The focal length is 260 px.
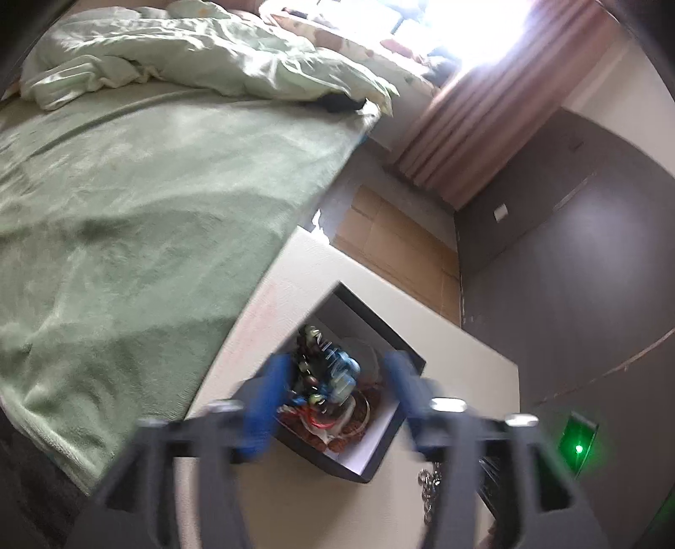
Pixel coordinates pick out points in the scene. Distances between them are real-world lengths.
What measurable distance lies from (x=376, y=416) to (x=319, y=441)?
0.176 ft

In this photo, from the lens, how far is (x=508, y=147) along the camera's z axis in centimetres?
114.9

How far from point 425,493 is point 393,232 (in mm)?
1138

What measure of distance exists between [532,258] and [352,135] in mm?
857

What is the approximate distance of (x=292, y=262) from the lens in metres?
0.27

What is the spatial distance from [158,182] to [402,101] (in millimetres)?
1573

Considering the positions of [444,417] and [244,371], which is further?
[244,371]

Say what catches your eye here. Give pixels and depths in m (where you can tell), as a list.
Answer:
- green light (579, 444)
- cream table (460, 359): 0.319 m
- black jewelry box (380, 448): 0.158 m
- silver chain (428, 486)

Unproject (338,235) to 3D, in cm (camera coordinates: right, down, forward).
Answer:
(0.2, -21.3, 101.5)

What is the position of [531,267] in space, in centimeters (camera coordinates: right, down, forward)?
(78.4, -8.6, 83.0)

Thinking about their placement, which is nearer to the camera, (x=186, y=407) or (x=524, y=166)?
(x=186, y=407)

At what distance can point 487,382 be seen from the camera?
1.060ft

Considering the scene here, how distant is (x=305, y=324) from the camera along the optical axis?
18.9 cm

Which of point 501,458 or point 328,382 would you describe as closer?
point 501,458

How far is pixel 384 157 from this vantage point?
1.57 metres

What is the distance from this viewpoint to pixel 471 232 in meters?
1.39

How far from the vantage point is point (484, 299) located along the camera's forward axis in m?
1.03

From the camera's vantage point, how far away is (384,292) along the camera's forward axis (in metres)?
0.31
